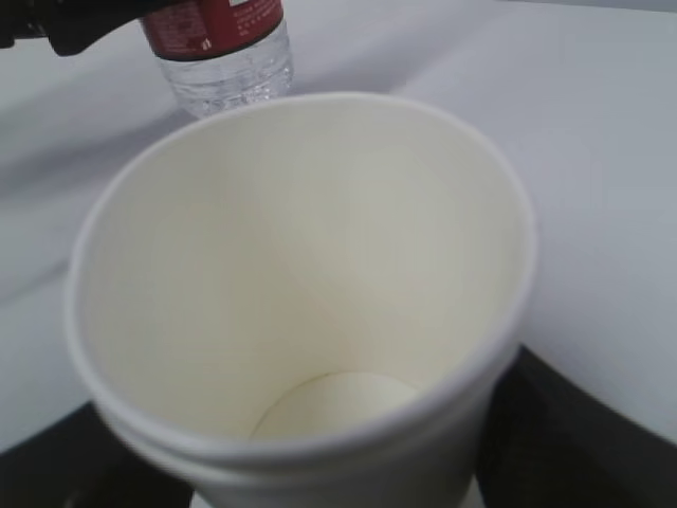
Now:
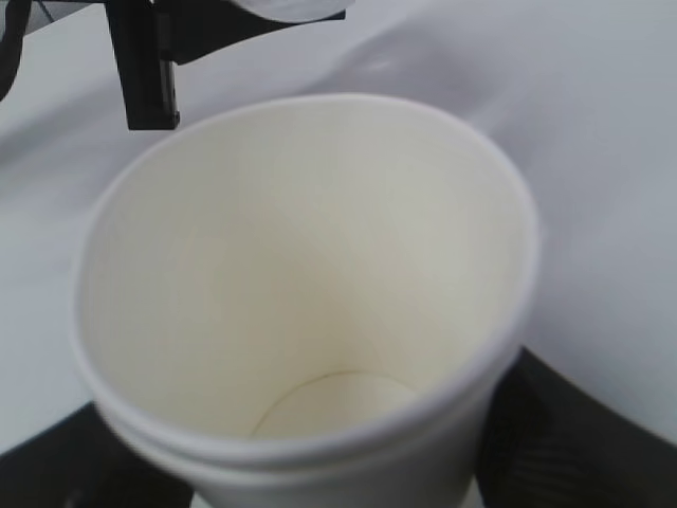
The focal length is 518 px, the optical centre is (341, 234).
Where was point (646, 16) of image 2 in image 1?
[467, 42]
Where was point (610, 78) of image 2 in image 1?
[439, 86]
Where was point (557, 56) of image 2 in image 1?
[399, 74]
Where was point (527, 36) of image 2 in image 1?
[375, 61]
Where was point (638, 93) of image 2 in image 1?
[459, 95]
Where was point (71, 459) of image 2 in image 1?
on the gripper
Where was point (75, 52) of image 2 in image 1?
out of view
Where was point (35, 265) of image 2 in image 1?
out of view
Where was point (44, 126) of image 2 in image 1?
out of view
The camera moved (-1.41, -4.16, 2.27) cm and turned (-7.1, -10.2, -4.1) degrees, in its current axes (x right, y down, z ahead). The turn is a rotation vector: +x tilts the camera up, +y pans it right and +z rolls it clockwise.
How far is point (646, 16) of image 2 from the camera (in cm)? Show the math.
Match in image 1: (467, 42)
Lens distortion: small
Corrected for the turn = (467, 42) rotated by (7.1, 10.2, 4.1) degrees = (599, -37)
Parallax in y = -37 - 16 = -53 px
Pixels from centre = -37 - 234 = -271 px
Depth = (focal length * move down - pixels from centre * move ahead) / parallax = (518 * (-4.16) - (-271) * 2.27) / (-53) = (-2154.88 - (-615.17)) / (-53) = -1539.71 / (-53) = 29.1 cm
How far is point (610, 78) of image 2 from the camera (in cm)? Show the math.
Match in image 1: (439, 86)
Lens distortion: small
Corrected for the turn = (439, 86) rotated by (7.1, 10.2, 4.1) degrees = (560, 15)
Parallax in y = 15 - 78 = -63 px
Pixels from centre = 15 - 234 = -219 px
Depth = (focal length * move down - pixels from centre * move ahead) / parallax = (518 * (-4.16) - (-219) * 2.27) / (-63) = (-2154.88 - (-497.13)) / (-63) = -1657.75 / (-63) = 26.3 cm
